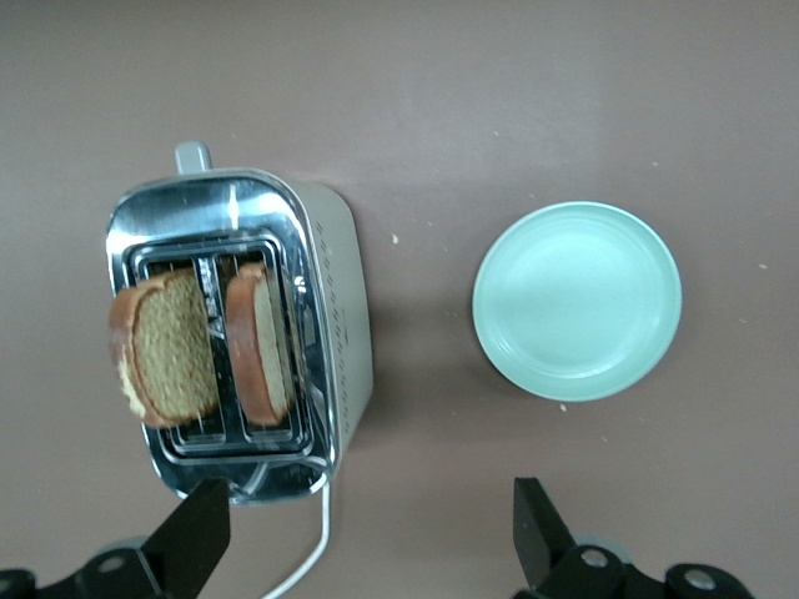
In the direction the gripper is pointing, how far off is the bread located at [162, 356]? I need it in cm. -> 16.5 centimetres
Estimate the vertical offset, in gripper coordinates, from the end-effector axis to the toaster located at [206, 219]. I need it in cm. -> 10.6 centimetres up
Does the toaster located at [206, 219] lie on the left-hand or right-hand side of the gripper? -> left
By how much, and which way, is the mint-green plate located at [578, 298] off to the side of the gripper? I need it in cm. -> 18.8 centimetres right
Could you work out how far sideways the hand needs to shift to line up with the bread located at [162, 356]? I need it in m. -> 0.154 metres left
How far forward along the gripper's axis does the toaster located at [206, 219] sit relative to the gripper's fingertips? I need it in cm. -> 17.4 centimetres
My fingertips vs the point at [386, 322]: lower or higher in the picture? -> lower
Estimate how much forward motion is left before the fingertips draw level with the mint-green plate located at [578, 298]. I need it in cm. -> 33.2 centimetres
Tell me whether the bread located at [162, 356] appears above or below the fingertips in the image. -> above
